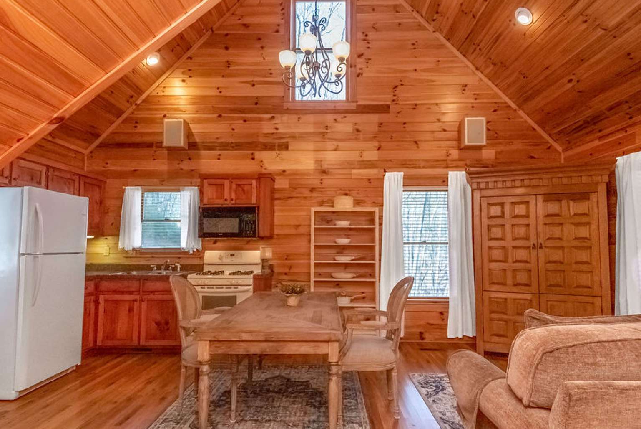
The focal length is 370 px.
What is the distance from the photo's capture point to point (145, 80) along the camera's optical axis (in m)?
4.86

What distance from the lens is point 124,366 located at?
3.86 meters

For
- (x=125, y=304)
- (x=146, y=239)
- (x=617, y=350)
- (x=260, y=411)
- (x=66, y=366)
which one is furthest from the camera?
(x=146, y=239)

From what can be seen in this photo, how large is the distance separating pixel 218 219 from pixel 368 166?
83.9 inches

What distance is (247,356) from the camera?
3.80m

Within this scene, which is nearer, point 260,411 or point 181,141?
point 260,411

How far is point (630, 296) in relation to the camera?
143 inches

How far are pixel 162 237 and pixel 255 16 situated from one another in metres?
3.26

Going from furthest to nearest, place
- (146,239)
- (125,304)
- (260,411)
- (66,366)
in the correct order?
(146,239) > (125,304) > (66,366) > (260,411)

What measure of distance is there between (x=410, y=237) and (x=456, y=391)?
3338 mm

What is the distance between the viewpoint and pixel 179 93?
16.7 ft

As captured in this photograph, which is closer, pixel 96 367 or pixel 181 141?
pixel 96 367

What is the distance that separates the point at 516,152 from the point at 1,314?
5843 mm

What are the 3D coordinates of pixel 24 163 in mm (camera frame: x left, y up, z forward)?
(2964, 506, 3718)

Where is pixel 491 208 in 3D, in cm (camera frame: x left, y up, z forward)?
(-199, 7, 427)

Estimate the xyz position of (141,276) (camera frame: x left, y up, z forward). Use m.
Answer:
(2.08, -0.73, 4.27)

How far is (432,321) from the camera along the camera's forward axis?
4880mm

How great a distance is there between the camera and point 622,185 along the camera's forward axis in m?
3.76

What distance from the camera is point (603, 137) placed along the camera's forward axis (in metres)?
4.19

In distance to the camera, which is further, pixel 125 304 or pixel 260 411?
pixel 125 304

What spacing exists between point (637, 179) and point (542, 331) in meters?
3.30

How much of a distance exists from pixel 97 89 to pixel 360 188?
358 cm

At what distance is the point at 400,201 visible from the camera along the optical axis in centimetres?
496
